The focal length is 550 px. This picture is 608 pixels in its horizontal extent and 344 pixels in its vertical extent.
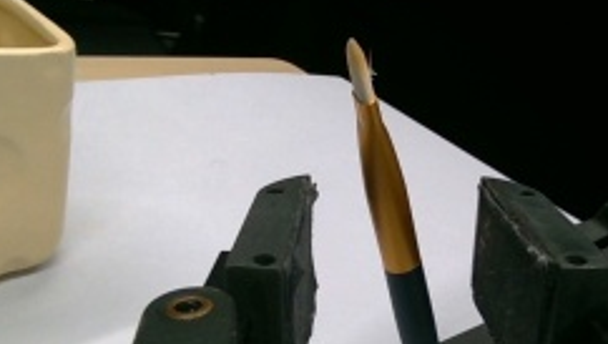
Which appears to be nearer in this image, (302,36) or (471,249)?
(471,249)

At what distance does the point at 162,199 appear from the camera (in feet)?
1.142

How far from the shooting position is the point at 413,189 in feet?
1.514

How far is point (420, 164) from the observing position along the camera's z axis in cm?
51.4

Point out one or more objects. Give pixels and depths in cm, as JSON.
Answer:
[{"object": "gold ferrule", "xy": [388, 192], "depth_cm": 9.3}]

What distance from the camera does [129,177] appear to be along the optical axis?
361mm

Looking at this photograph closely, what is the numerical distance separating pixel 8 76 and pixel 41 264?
105 mm

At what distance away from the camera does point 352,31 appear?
1435 millimetres

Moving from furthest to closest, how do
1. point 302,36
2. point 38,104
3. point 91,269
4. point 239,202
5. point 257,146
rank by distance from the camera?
1. point 302,36
2. point 257,146
3. point 239,202
4. point 91,269
5. point 38,104

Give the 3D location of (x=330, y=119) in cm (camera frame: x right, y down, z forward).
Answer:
(2.8, -5.1, 54.9)

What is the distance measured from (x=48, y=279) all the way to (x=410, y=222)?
0.729 ft

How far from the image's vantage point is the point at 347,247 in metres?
0.357

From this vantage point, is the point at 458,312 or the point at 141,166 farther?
the point at 141,166

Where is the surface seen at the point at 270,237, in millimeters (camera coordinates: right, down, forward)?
(-5, 10, 81)

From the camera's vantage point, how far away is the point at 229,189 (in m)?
0.380

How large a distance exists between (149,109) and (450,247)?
260mm

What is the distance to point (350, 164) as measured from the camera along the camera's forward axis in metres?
0.469
